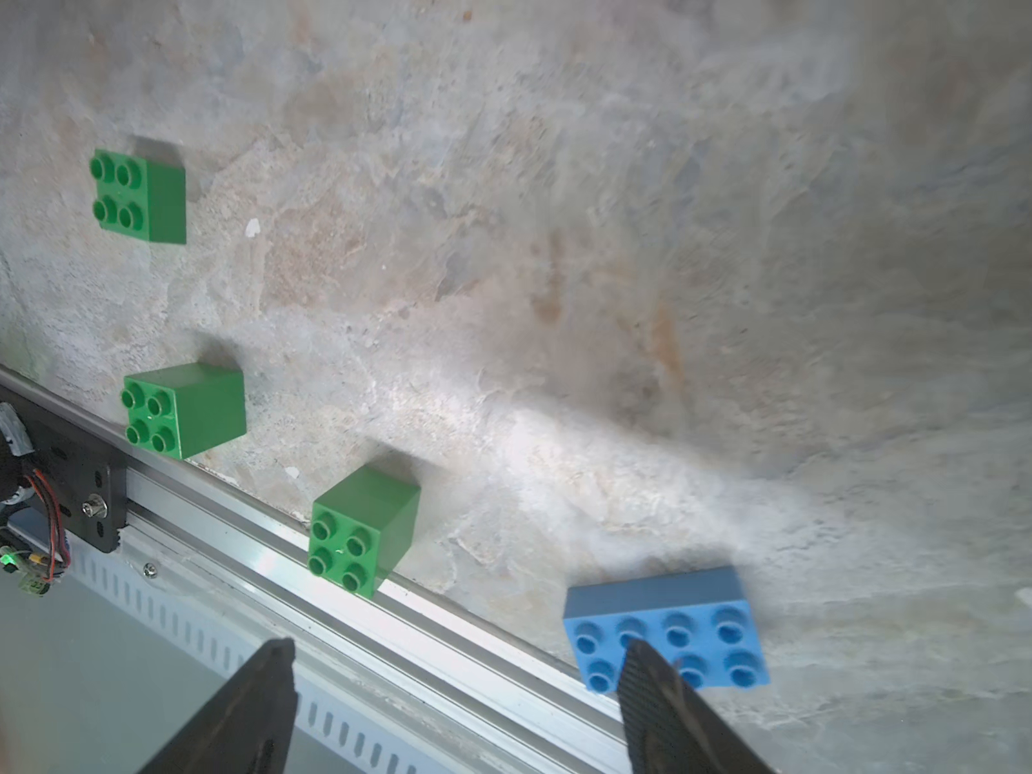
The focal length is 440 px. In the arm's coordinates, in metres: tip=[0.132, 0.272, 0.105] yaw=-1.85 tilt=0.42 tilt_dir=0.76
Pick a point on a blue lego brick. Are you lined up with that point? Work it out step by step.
Blue lego brick: pixel (689, 611)
Where the gripper would land: (540, 479)
Offset right in the picture ≈ 0.058 m
Offset up in the picture ≈ -0.030 m
Picture right, in the arm's axes = (cos(yaw), sin(yaw)) = (cos(-1.85), sin(-1.85)) = (-0.276, -0.961)
Picture up, in the arm's axes = (-sin(yaw), cos(yaw)) = (0.961, -0.276)
Move = offset right × picture right + offset up × picture up = 0.058 × (-0.276, -0.961) + (-0.030) × (0.961, -0.276) = (-0.045, -0.047) m
New position = tip + move = (0.132, 0.272) + (-0.045, -0.047) = (0.087, 0.225) m
Length of the move = √((-0.045)² + (-0.047)²) = 0.065 m
Lined up (within 0.02 m)? 0.065 ≥ 0.02, so no
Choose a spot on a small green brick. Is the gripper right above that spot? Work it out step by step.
Small green brick: pixel (362, 527)
Where the gripper would land: (540, 479)
Offset right in the picture ≈ -0.063 m
Offset up in the picture ≈ -0.014 m
Picture right, in the arm's axes = (cos(yaw), sin(yaw)) = (cos(-1.85), sin(-1.85)) = (-0.276, -0.961)
Picture up, in the arm's axes = (-sin(yaw), cos(yaw)) = (0.961, -0.276)
Move = offset right × picture right + offset up × picture up = -0.063 × (-0.276, -0.961) + (-0.014) × (0.961, -0.276) = (0.004, 0.064) m
New position = tip + move = (0.132, 0.272) + (0.004, 0.064) = (0.136, 0.336) m
Length of the move = √(0.004² + 0.064²) = 0.064 m
Lined up (within 0.02 m)? 0.064 ≥ 0.02, so no
